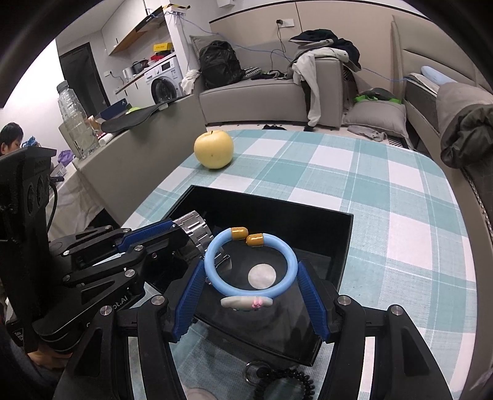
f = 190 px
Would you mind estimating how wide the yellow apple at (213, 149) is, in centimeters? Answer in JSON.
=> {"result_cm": 7.4}
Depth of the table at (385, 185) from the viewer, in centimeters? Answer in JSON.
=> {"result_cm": 24.8}
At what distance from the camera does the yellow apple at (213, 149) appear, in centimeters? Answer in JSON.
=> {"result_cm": 31.4}
